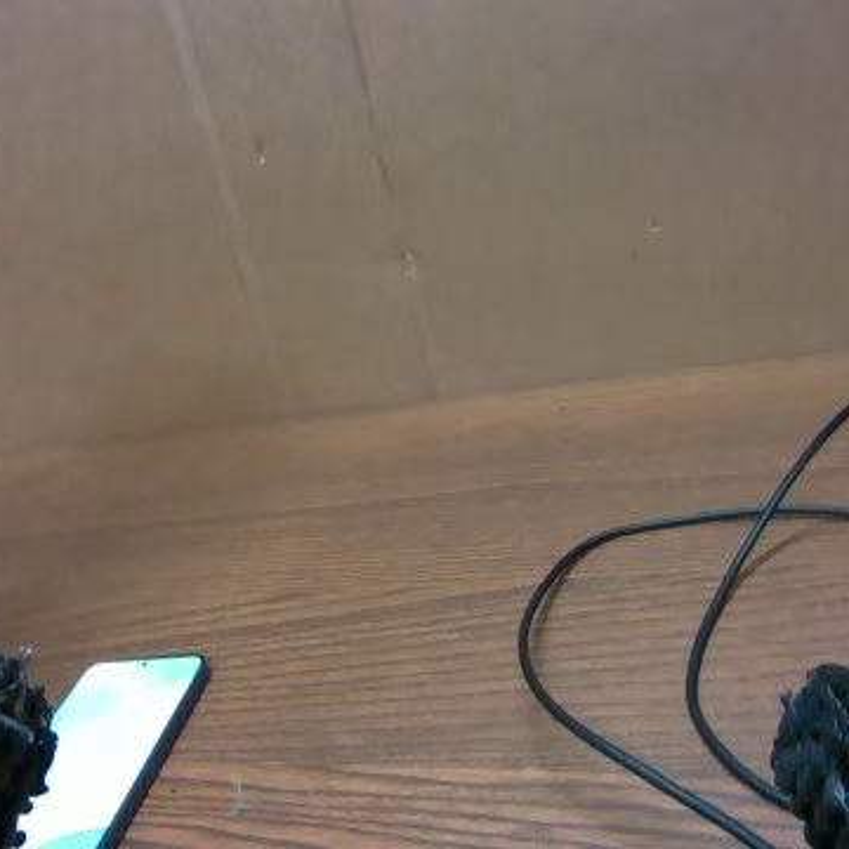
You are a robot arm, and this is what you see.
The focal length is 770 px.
Which ways, and how much each, should the gripper shift so its fingertips land on the phone at (123, 711) (centimeters)? Return JSON. Positive means right and down and forward.
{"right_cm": -15.3, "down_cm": 21.7, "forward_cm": 21.2}
